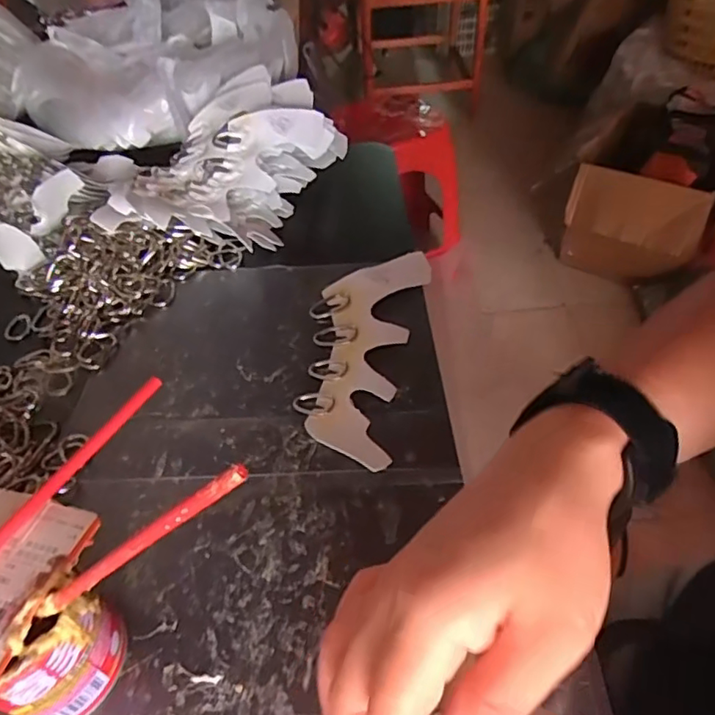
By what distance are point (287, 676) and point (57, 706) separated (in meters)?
0.102

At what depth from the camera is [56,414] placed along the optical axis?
1.320 ft

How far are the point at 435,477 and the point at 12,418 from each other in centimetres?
28.3

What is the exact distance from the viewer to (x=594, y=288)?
1594 mm

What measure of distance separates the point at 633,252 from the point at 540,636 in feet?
4.717

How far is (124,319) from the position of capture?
46.4 cm

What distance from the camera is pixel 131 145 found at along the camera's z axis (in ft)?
2.098

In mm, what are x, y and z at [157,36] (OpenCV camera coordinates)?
(-270, -433, 774)

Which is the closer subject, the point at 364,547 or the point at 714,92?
the point at 364,547

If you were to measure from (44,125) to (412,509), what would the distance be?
0.614 metres

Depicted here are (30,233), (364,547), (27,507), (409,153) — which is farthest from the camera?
(409,153)

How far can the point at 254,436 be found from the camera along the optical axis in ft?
1.227

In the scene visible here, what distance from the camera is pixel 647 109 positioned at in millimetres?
1614

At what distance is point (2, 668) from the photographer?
22.3 centimetres

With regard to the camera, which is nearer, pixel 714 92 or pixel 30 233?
pixel 30 233

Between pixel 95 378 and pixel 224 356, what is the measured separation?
3.77 inches

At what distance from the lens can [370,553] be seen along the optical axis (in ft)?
1.042

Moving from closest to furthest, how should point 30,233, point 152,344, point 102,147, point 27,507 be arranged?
point 27,507 → point 152,344 → point 30,233 → point 102,147

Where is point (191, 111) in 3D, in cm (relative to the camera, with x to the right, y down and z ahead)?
(-18.5, -27.4, 64.0)

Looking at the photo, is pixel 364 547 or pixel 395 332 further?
pixel 395 332

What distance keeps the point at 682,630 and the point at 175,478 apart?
314 millimetres

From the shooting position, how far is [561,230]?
159.0 cm

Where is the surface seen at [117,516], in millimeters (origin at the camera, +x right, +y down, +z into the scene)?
(-143, 95, 343)
